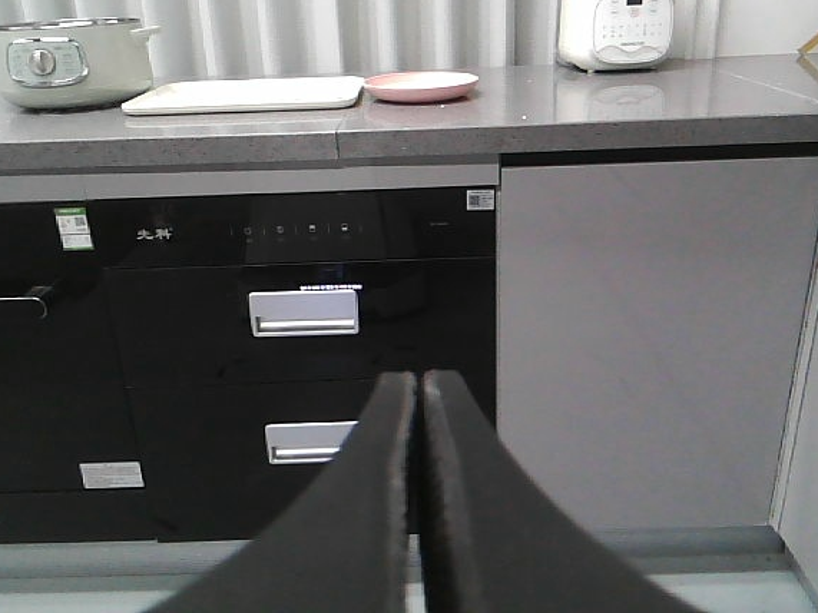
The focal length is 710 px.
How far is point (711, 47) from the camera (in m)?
1.523
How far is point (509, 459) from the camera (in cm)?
9.0
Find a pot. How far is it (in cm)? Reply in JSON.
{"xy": [63, 62], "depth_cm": 112.5}
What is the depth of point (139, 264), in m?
1.056
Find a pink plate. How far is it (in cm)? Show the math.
Position in the image: (387, 90)
Edges: (366, 87), (473, 87)
Span in pixels = 473 − 366 = 107 px
Actual span ≈ 17.4 cm
Depth = focal length × actual span / span in pixels = 710 × 17.4 / 107 = 115.5 cm
